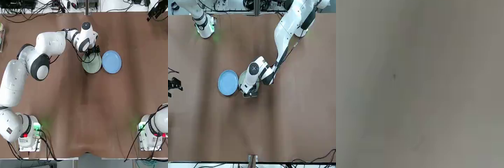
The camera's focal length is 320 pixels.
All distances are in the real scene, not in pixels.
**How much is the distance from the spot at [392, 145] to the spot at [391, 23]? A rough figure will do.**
7 inches

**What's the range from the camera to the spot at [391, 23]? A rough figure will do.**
18 inches

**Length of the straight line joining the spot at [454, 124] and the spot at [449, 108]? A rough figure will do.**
1 inch

